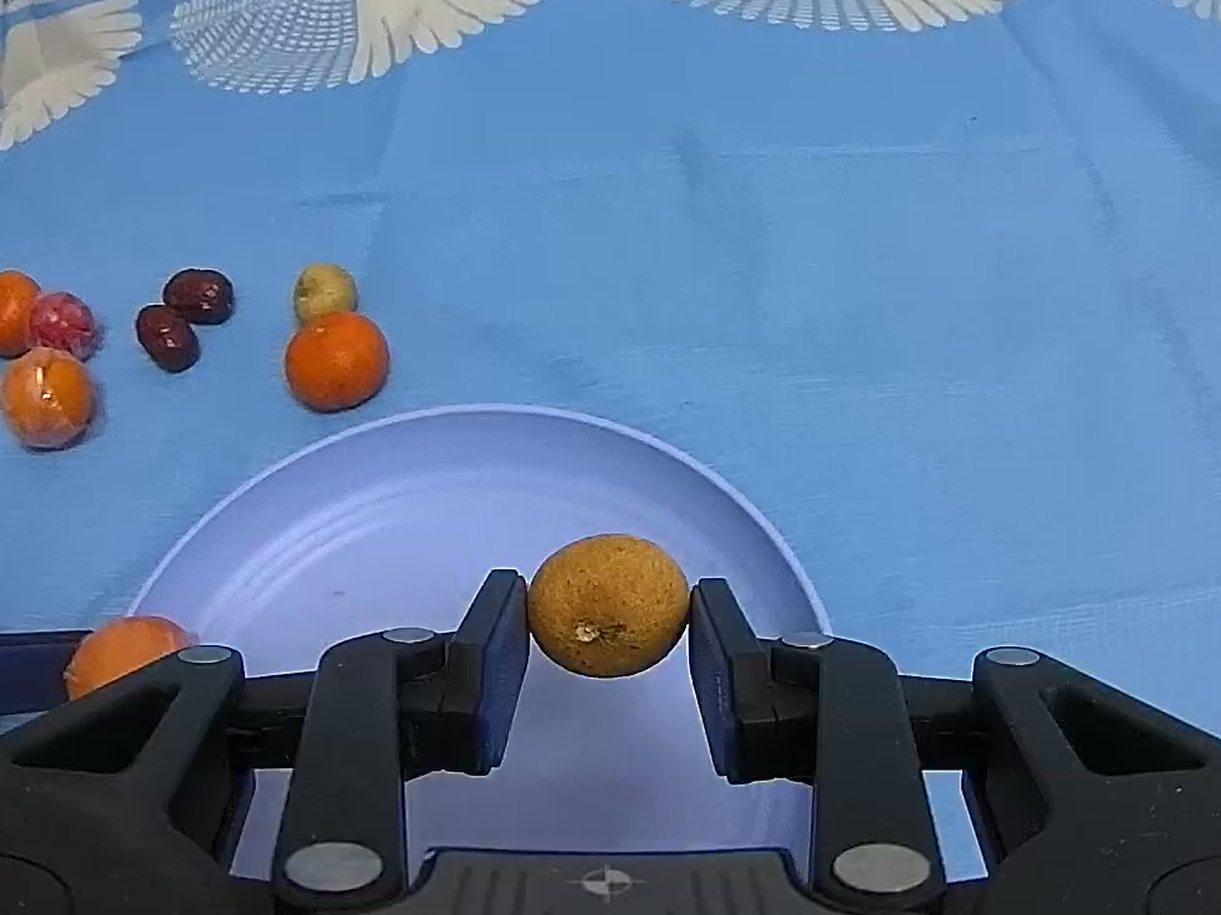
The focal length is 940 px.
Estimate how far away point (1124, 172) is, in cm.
35.3
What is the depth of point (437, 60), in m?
0.470
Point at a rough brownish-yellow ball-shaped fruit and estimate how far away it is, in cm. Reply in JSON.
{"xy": [607, 603], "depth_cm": 13.6}
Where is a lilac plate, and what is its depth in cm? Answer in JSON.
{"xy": [379, 525], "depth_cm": 27.4}
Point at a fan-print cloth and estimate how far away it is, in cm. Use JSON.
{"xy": [1022, 110], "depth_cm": 39.0}
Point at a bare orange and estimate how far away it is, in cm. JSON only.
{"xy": [338, 357], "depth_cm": 31.0}
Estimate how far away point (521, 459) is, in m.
0.273
